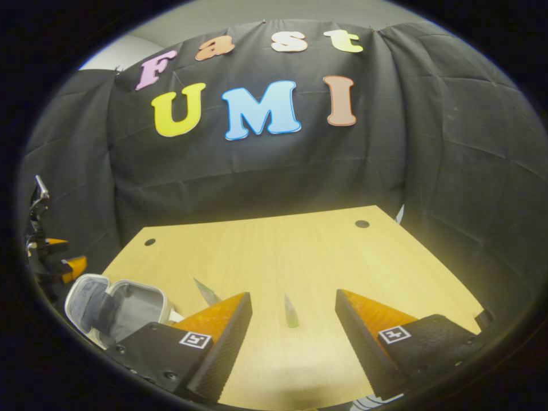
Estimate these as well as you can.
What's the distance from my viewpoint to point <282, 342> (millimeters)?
approx. 252 millimeters
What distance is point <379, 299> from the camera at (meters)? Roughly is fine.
approx. 0.30 meters
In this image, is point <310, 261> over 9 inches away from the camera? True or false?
true
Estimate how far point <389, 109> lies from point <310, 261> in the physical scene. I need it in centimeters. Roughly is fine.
approx. 100 centimeters
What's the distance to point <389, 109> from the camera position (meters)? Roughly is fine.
approx. 0.75 meters
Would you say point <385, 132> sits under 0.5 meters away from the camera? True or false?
false
